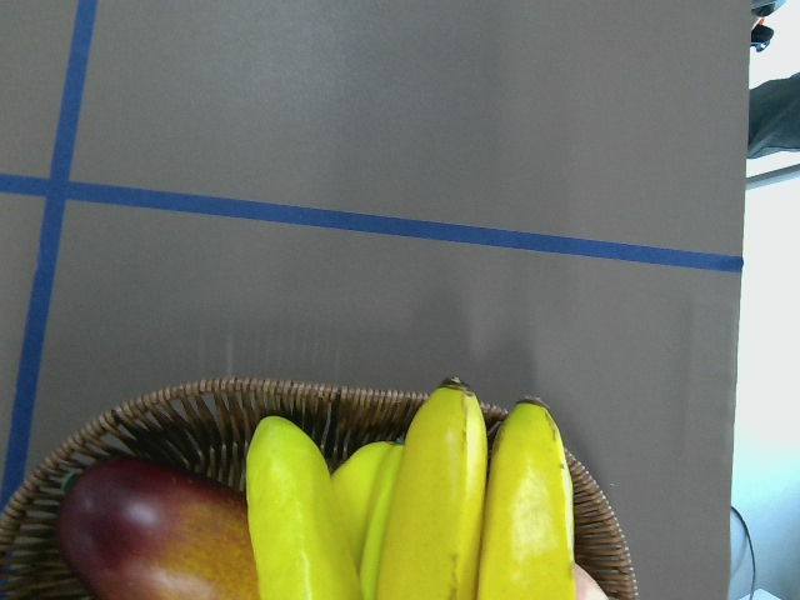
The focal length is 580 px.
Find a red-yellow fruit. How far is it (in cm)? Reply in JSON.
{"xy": [130, 526], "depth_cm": 24.4}
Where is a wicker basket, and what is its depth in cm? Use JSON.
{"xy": [188, 413], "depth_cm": 28.3}
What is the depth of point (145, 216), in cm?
31.6
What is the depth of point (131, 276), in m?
0.313
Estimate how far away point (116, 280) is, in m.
0.312
